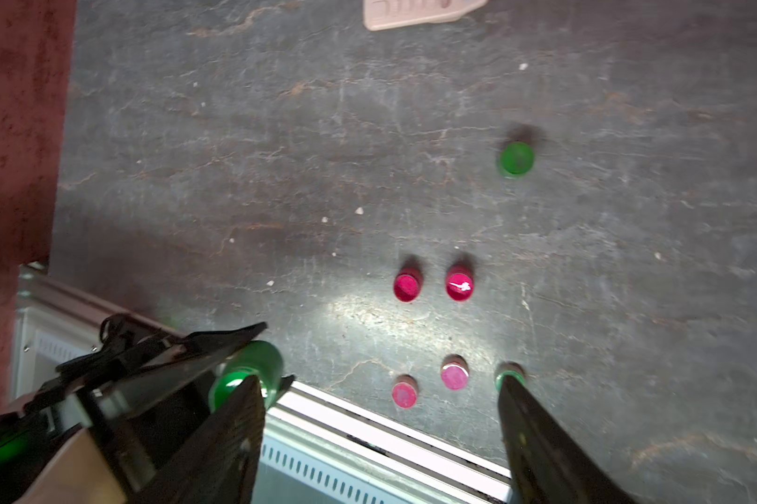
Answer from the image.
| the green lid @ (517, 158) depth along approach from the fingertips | 251 mm. |
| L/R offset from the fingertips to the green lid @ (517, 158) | Right 135 mm. |
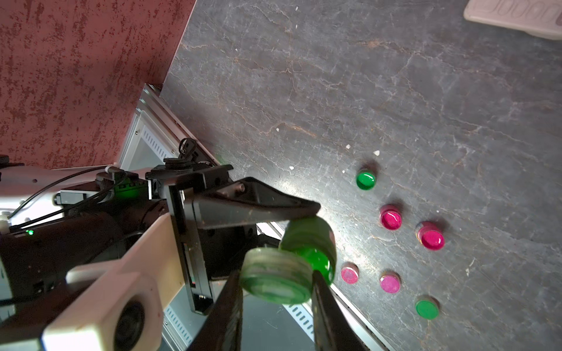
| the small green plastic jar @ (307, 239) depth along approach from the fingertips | 19 mm. |
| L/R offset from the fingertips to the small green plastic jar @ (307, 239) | Right 16 mm. |
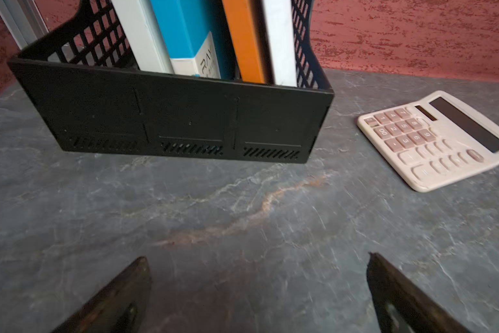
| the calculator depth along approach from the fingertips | 178 mm. |
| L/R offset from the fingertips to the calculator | Right 226 mm. |
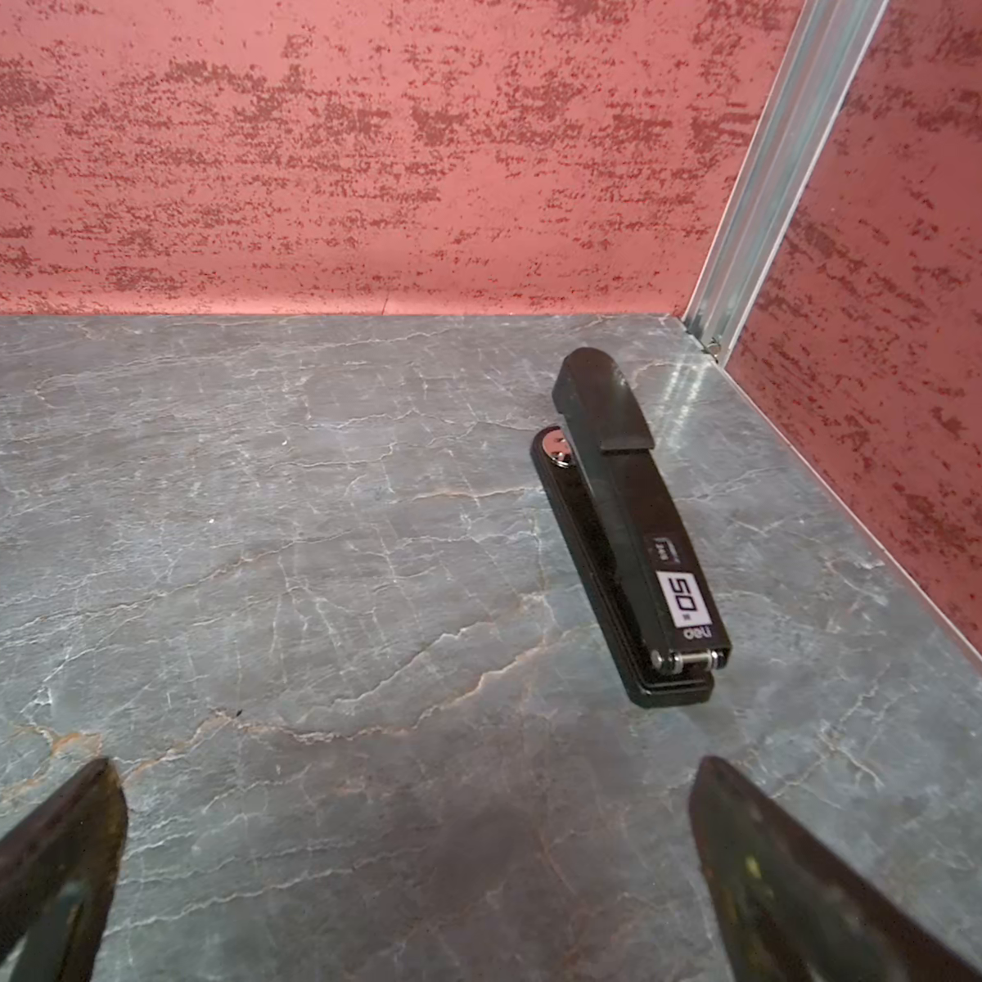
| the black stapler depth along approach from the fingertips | 134 mm. |
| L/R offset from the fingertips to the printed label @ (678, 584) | Right 97 mm. |
